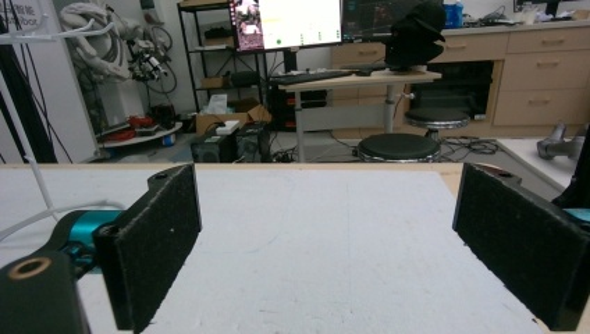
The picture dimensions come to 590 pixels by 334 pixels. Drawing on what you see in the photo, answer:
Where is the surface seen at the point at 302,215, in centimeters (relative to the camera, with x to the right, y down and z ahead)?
(0.9, 5.5, 34.4)

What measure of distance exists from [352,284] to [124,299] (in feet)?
0.683

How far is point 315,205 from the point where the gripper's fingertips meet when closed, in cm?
25.4

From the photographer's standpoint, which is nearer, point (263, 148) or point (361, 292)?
point (361, 292)

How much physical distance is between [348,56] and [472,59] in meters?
0.950

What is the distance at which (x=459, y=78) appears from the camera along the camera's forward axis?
8.102 feet

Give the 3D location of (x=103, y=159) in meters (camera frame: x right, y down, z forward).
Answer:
(-1.590, -0.059, 2.500)

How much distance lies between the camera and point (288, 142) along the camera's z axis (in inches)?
108.93

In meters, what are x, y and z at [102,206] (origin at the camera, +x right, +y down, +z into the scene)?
(-0.250, 0.052, 0.391)

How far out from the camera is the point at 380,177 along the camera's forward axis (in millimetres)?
422

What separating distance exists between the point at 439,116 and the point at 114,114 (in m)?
2.721

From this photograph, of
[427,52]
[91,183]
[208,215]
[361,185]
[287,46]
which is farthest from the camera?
[287,46]

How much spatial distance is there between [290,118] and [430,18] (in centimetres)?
175.2

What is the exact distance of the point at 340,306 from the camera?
0.222 metres

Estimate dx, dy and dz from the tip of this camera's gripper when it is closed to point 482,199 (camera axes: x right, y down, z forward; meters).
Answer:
(0.046, 0.003, -0.024)

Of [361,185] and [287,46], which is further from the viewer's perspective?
[287,46]

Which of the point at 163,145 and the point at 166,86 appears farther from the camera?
the point at 166,86

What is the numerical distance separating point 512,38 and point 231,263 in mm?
2769

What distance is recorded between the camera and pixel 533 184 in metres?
1.809

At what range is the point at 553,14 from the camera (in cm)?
242.2

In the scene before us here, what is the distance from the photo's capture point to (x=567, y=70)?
222.4 cm

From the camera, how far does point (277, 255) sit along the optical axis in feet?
0.920

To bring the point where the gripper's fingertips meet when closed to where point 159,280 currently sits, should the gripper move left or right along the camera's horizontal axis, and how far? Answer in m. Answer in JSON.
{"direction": "left", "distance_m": 0.042}

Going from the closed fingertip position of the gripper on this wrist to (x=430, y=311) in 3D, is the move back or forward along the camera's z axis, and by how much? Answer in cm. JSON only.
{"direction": "forward", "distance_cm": 10.1}

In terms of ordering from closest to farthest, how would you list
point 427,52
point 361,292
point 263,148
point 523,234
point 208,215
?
1. point 523,234
2. point 361,292
3. point 208,215
4. point 427,52
5. point 263,148

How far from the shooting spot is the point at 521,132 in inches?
96.00

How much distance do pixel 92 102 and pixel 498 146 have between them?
11.189ft
